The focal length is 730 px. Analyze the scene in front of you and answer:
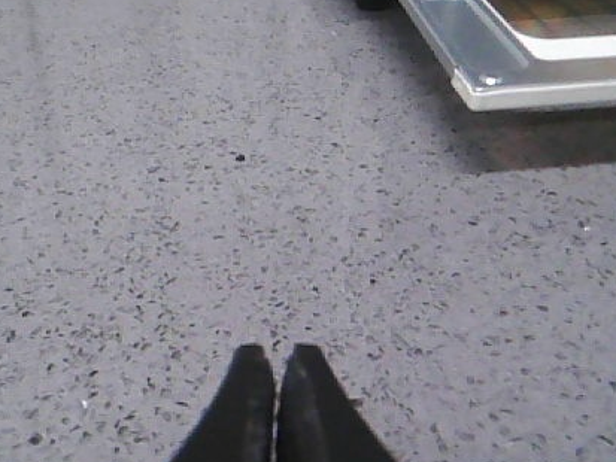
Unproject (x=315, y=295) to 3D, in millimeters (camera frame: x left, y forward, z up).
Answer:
(-2, 204, -18)

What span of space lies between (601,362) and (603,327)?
0.043ft

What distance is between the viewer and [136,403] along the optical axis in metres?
0.174

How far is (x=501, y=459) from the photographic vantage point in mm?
163

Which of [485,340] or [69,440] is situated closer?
[69,440]

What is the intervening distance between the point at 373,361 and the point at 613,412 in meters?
0.055

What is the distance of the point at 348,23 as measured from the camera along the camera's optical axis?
36.8 centimetres

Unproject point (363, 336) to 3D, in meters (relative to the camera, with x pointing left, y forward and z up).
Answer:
(-0.014, 0.192, -0.027)

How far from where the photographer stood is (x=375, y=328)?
0.636ft

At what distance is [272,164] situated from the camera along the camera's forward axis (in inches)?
10.19

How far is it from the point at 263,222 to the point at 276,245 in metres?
0.013

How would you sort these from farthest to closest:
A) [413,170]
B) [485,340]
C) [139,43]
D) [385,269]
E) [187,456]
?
[139,43], [413,170], [385,269], [485,340], [187,456]

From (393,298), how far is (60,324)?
89 mm

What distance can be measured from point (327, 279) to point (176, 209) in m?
0.059

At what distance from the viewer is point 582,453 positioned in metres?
0.165

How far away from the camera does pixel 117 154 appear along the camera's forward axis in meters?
0.265

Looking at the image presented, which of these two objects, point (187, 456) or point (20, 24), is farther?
point (20, 24)

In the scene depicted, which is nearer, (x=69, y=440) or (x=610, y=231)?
(x=69, y=440)

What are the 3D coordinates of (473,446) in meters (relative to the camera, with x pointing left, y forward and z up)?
(-0.036, 0.166, -0.047)

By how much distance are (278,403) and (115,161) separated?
0.599ft

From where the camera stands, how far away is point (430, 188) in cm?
24.7

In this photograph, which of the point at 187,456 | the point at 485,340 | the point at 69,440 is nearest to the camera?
the point at 187,456

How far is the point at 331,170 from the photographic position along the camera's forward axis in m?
0.256
